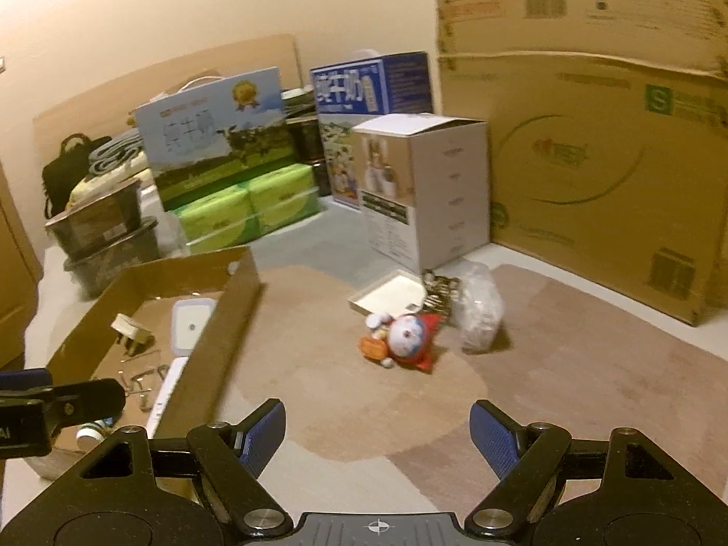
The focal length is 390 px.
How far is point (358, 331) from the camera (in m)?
0.418
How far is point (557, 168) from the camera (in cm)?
40.1
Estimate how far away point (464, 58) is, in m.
0.422
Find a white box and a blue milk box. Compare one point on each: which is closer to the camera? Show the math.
White box: pixel (420, 167), depth ≈ 42.0 cm
Blue milk box: pixel (359, 91), depth ≈ 53.4 cm
Compare the depths: 42.0 < 53.4
Closer to the camera: white box
